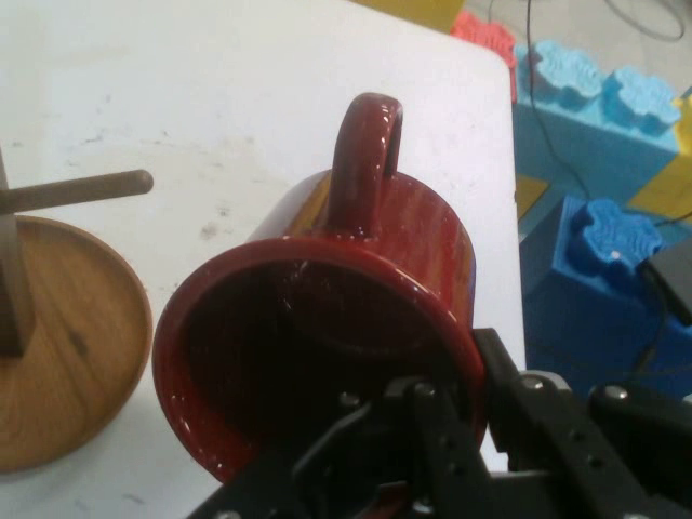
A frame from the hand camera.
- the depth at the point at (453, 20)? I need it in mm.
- Estimated at 948 millimetres.
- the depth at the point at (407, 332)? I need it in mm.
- Estimated at 228 millimetres.
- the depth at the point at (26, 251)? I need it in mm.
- Estimated at 386 millimetres.
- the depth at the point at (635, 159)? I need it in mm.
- Estimated at 1140 millimetres.
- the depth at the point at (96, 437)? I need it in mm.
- Estimated at 356 millimetres.
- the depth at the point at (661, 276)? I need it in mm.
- Estimated at 846 millimetres.
